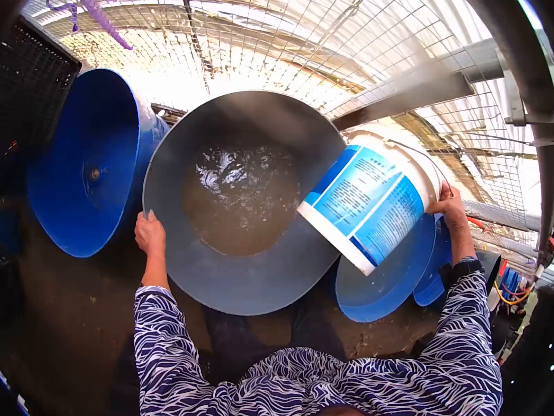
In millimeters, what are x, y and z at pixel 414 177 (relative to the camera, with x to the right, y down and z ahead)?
(267, -58, 345)

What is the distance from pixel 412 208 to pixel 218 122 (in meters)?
0.784

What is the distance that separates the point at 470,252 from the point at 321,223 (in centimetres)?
32.6

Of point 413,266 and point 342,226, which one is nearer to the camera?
point 342,226

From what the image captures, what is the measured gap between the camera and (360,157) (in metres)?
0.388

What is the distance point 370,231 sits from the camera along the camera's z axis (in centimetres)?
35.7

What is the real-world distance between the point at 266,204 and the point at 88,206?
2.838 ft

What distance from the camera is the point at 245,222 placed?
890mm

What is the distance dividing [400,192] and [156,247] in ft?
1.627

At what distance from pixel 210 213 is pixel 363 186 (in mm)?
674

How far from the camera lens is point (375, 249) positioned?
0.366 meters

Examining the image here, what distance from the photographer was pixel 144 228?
403 millimetres

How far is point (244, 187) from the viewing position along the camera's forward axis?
2.864 feet

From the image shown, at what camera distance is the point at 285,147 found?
35.57 inches

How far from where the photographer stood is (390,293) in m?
0.839

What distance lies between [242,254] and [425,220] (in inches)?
36.72

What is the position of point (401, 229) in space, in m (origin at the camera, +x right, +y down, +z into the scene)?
(0.248, 0.043, 0.370)

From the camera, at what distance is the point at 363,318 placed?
70.7cm

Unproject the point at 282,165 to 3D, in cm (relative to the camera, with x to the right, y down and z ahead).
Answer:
(2.3, -18.5, 91.2)
